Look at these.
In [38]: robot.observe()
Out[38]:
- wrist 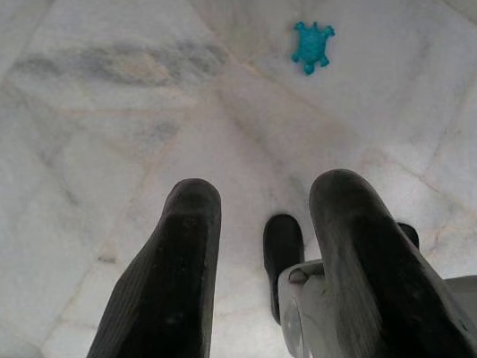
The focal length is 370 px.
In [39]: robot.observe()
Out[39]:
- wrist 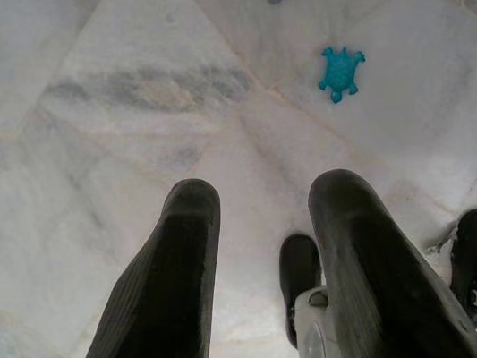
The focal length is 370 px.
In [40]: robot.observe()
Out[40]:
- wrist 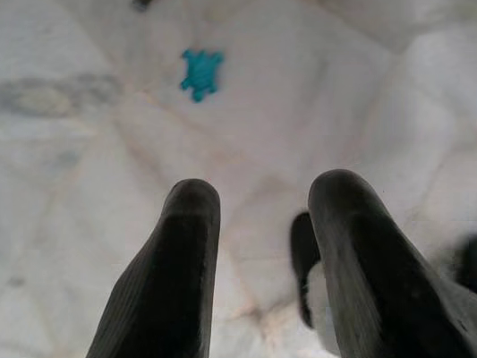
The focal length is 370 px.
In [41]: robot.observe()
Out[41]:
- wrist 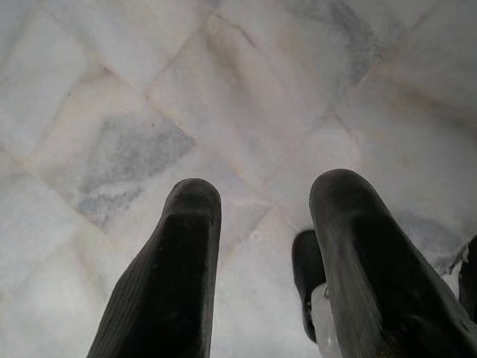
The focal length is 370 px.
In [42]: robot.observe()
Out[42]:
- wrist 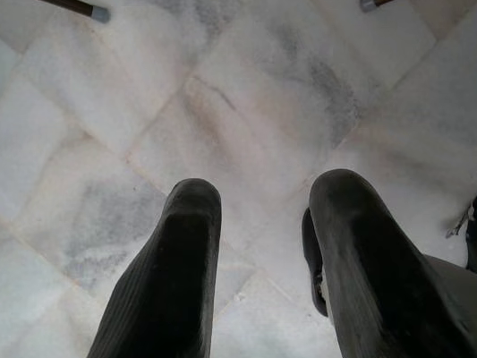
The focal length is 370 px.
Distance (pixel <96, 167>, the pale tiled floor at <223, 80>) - 11.4 inches
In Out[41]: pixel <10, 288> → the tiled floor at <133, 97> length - 17.8 inches
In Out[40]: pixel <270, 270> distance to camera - 24.3 inches
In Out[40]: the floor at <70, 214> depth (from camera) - 26.4 inches
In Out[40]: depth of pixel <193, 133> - 25.2 inches
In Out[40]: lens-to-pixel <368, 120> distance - 24.0 inches
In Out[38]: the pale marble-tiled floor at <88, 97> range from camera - 25.6 inches
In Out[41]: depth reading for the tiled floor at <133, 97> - 27.2 inches
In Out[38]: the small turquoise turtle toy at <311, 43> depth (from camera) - 24.9 inches
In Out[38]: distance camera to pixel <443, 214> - 25.1 inches
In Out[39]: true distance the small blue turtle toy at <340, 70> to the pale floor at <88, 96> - 17.6 inches
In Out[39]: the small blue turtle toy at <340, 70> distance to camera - 23.9 inches
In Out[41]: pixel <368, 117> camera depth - 25.5 inches
